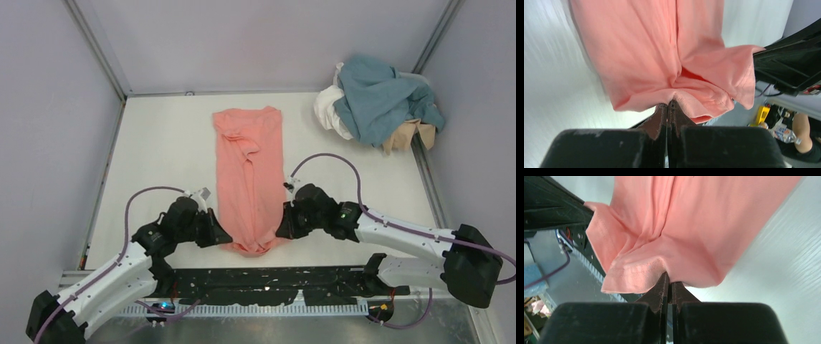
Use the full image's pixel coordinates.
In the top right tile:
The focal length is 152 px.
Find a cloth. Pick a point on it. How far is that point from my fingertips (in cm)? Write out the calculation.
Where the fingertips would meet: at (669, 102), depth: about 14.9 cm
Cloth: at (664, 63), depth: about 19.4 cm
Ahead = object depth - fingertip depth = 19.4 - 14.9 = 4.5 cm
Right of the fingertips: about -0.7 cm
Down from the fingertips: about -4.5 cm
Straight-line distance = sqrt(ahead^2 + right^2 + down^2) = sqrt(4.5^2 + (-0.7)^2 + (-4.5)^2) = 6.4 cm
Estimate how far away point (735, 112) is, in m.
0.503
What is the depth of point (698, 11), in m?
0.214
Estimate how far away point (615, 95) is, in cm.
16.6
